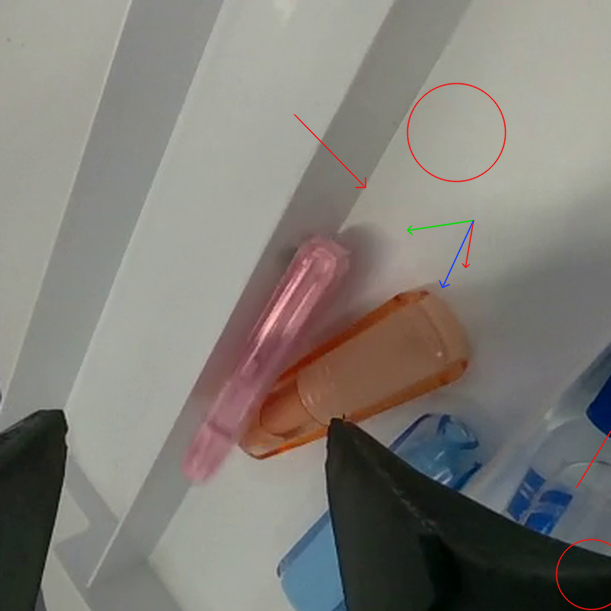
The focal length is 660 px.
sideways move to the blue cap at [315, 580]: Right by 4 cm.
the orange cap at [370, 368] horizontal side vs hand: Right.
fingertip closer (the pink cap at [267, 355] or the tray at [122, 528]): The pink cap.
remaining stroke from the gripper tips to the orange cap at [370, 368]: 3 cm.
